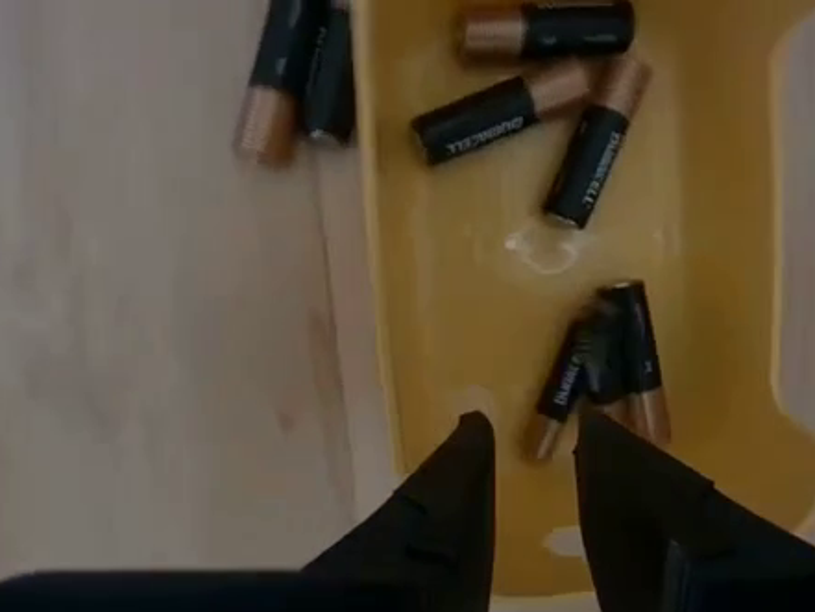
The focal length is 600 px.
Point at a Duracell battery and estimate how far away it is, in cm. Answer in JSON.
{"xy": [498, 111], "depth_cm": 16.1}
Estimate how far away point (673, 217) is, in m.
0.184
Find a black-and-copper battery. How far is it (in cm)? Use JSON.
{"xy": [265, 145], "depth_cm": 15.4}
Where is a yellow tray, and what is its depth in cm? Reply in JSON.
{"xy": [486, 276], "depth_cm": 17.7}
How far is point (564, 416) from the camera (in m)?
0.178
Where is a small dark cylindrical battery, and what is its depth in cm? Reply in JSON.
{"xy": [597, 141], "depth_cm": 16.8}
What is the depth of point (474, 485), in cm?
7.6
